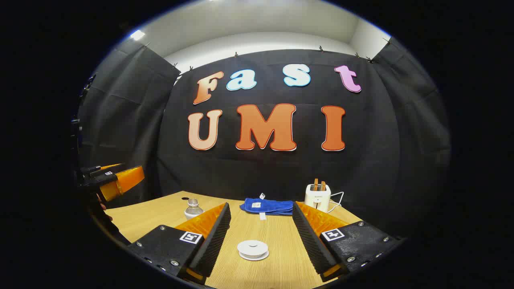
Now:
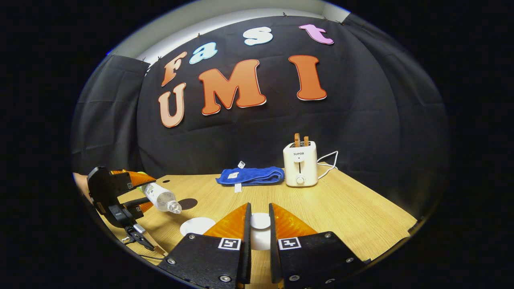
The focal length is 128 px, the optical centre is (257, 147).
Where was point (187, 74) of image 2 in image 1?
[224, 101]
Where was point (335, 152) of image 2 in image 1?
[341, 193]
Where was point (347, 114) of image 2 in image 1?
[357, 163]
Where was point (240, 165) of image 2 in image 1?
[261, 196]
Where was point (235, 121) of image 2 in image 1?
[265, 160]
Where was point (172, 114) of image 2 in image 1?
[202, 137]
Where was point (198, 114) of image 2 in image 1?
[229, 145]
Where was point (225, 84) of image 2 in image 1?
[262, 124]
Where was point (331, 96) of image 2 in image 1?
[347, 148]
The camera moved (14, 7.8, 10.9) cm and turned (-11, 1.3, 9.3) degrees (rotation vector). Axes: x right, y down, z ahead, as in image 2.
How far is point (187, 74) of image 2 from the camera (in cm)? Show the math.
Same point in image 1: (224, 101)
Lens distortion: too large to triangulate
Estimated depth ≈ 62.0 cm
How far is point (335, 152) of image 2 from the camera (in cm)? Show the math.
Same point in image 1: (341, 193)
Lens distortion: too large to triangulate
Estimated depth ≈ 56.3 cm
